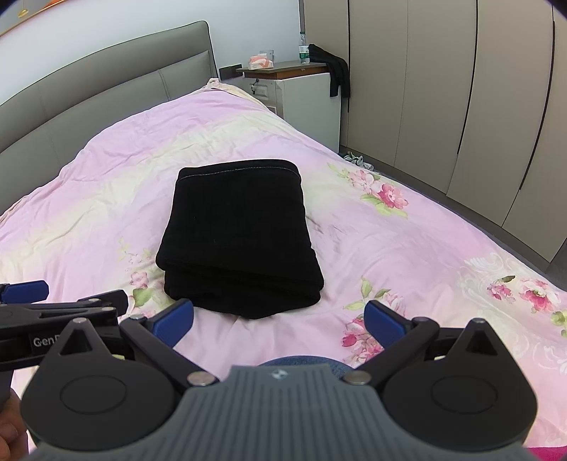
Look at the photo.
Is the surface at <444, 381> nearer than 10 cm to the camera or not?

yes

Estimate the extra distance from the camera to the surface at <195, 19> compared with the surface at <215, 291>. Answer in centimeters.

roughly 64.1 cm

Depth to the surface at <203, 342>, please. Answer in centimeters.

roughly 34.5 cm

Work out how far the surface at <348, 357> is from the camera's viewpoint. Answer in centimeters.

roughly 32.2 cm

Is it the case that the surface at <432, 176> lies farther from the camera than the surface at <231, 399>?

yes

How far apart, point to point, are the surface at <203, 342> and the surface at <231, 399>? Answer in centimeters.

roughly 33.6 cm

